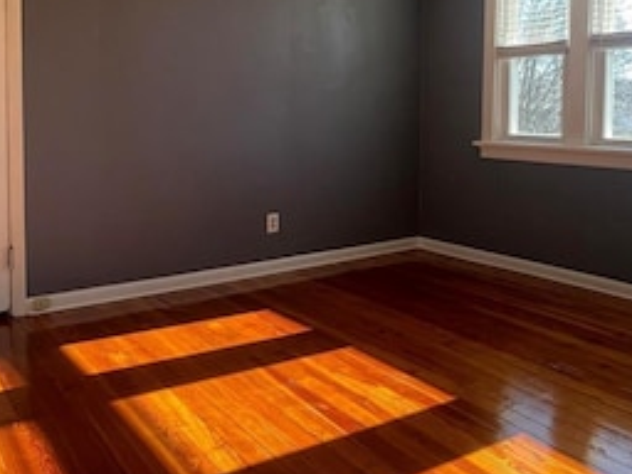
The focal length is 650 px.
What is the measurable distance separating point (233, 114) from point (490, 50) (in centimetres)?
188

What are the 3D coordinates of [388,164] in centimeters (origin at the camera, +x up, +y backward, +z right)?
(61, -513, 61)

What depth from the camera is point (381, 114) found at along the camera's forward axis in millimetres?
5002

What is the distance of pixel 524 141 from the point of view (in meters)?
4.30

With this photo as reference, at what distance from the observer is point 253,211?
15.0 feet

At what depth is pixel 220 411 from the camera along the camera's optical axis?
106 inches

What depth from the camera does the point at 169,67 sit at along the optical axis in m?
4.08

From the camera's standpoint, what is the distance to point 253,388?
113 inches

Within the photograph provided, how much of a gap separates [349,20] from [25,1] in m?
2.12

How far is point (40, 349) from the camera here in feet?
11.2

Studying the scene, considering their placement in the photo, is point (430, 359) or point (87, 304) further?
point (87, 304)

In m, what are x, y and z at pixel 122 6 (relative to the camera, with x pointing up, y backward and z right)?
(1.38, -3.87, -1.11)

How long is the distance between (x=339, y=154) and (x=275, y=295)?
1257mm

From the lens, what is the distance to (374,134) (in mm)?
4998

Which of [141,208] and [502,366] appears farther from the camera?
[141,208]

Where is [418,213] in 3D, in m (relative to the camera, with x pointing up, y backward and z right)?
(0.23, -5.37, 0.89)

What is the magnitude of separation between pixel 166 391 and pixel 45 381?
1.77 feet

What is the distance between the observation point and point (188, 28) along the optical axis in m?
4.09

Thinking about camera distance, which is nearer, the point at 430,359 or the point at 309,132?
the point at 430,359

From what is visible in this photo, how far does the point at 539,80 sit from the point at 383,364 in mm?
2364

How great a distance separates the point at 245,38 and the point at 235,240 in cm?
136
